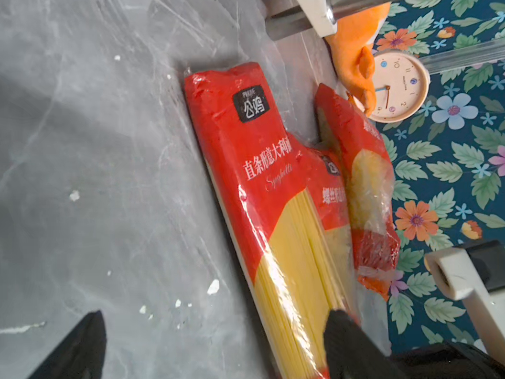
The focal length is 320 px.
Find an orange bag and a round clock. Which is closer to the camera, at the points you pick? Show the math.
Orange bag: pixel (350, 135), depth ≈ 38.6 cm
Round clock: pixel (401, 80), depth ≈ 58.0 cm
Depths: 38.6 < 58.0
Closer: orange bag
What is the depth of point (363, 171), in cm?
38.0
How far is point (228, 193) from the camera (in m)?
0.22
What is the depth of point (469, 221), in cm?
69.5
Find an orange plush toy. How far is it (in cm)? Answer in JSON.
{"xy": [350, 42], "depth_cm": 47.7}
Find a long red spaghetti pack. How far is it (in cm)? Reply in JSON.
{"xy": [252, 153], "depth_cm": 21.9}
